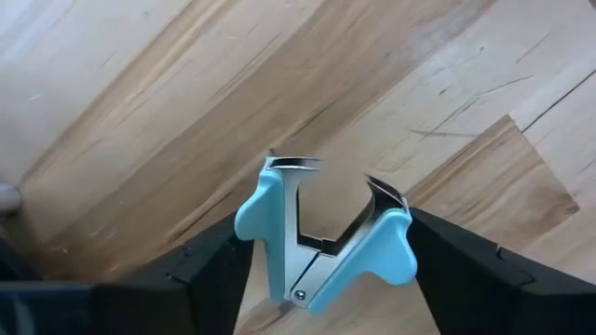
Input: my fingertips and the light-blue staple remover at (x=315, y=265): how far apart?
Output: 1 inch.
